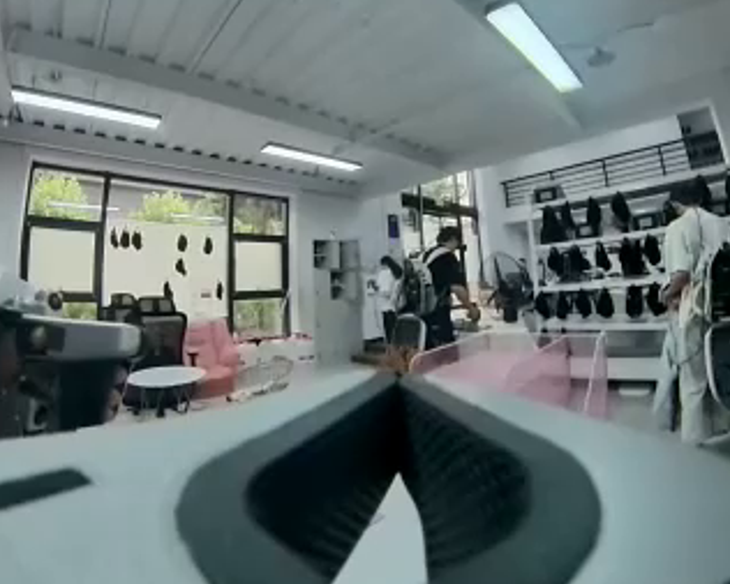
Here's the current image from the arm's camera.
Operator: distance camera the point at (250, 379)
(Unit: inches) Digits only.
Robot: 156.8
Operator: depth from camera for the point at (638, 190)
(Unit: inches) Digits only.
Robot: 100.7
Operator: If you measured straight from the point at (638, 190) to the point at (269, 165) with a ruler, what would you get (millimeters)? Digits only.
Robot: 4709
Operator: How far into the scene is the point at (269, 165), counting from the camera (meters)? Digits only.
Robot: 4.875
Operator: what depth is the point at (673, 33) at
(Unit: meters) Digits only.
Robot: 1.572
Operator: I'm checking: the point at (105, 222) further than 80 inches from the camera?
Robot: yes
